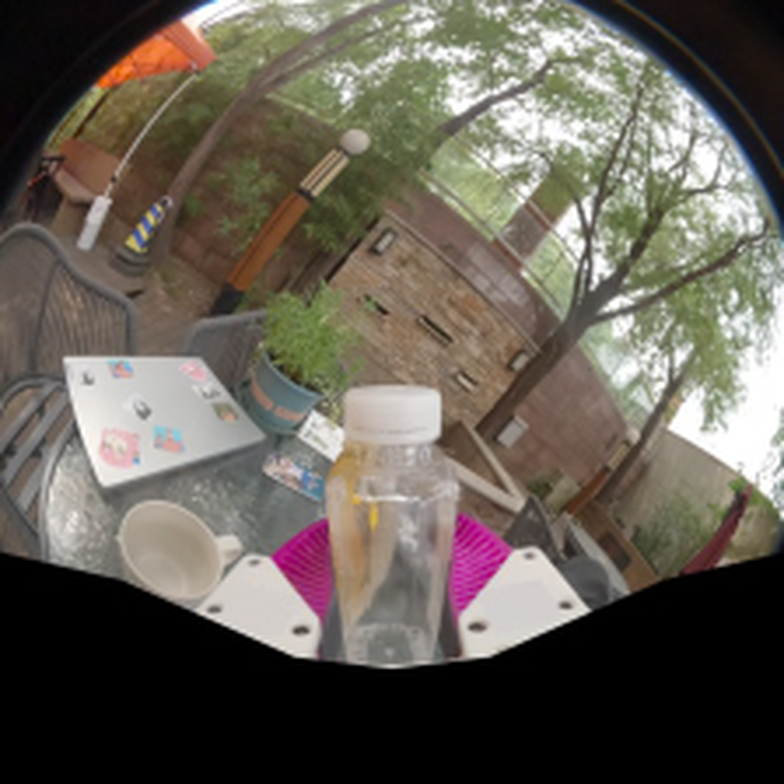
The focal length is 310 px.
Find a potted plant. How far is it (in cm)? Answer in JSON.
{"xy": [306, 358], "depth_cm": 51.6}
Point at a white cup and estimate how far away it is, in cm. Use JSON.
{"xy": [166, 551], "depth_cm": 18.7}
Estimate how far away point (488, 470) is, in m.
2.886
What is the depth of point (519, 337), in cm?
361.9
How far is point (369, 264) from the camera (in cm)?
305.9
